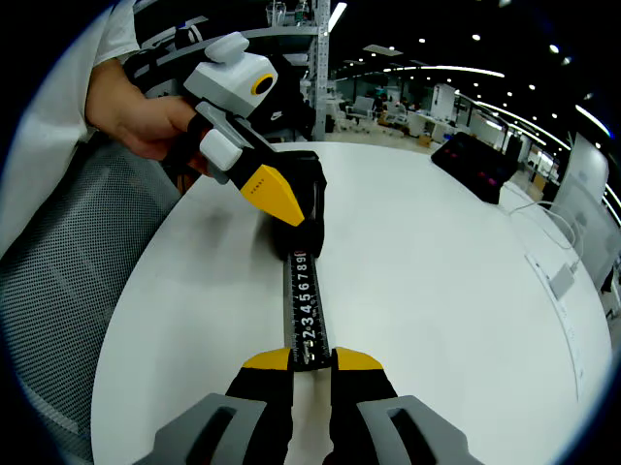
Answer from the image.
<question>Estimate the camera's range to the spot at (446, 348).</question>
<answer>13.2 centimeters, roughly.</answer>
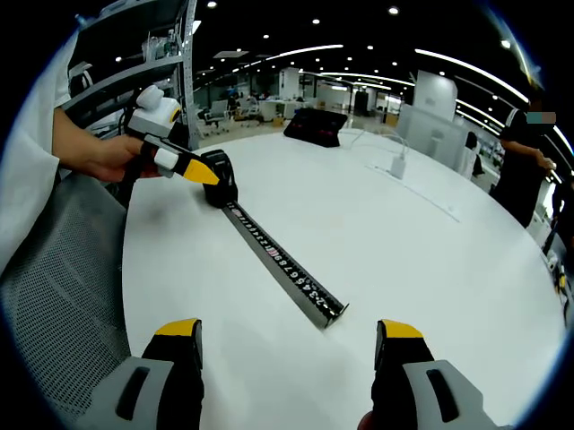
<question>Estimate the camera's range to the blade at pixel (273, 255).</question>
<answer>21.2 centimeters, roughly.</answer>
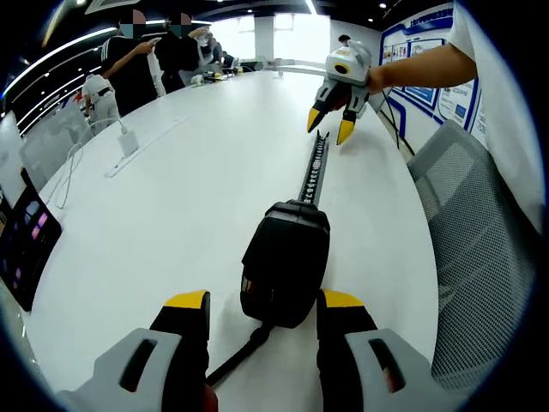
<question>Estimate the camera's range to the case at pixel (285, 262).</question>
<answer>8.6 centimeters, roughly.</answer>
